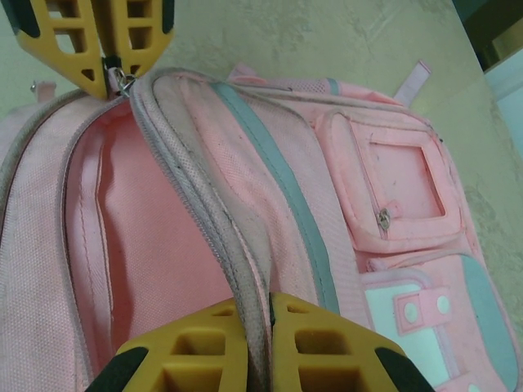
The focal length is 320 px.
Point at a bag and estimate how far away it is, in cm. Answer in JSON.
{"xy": [200, 191], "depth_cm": 8.5}
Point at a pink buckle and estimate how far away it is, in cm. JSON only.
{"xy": [422, 309], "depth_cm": 21.9}
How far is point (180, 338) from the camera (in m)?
0.068
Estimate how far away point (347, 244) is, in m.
0.193
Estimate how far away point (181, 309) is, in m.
0.140
